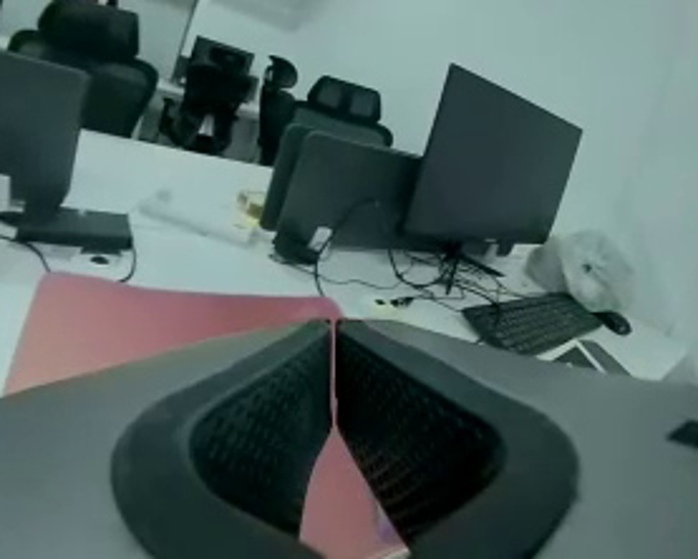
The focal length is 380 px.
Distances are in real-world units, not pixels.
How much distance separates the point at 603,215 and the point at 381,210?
2.745ft

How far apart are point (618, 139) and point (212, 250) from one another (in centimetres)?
128.3

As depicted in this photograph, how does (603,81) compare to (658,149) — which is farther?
(603,81)

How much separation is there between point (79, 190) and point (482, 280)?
0.953 meters

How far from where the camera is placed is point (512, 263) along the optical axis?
1174 mm

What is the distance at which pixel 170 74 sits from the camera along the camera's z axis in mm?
2983

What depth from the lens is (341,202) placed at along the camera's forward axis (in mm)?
796

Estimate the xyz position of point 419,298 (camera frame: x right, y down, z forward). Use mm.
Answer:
(142, 41, 800)

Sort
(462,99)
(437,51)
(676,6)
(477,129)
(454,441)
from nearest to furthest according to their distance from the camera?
(454,441) < (462,99) < (477,129) < (676,6) < (437,51)

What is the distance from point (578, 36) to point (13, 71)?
1.697 m

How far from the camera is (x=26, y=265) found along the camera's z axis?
0.442m

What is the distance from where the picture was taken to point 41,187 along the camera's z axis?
519 millimetres

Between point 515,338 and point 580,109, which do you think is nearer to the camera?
point 515,338

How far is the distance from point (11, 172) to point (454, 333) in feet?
2.657

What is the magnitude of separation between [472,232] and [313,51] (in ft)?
8.932

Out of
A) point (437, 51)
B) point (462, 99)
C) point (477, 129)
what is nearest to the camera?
point (462, 99)

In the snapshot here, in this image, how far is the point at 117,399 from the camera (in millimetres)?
74

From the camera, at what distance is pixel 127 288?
1.645ft

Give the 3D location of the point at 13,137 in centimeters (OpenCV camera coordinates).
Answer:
(-53.3, -17.9, 45.2)

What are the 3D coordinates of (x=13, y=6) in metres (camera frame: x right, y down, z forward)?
(-2.962, -2.064, 1.996)

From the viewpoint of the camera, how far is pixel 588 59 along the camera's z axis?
3.649 feet

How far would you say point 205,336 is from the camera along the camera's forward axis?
495 millimetres

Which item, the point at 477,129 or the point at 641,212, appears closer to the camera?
the point at 477,129
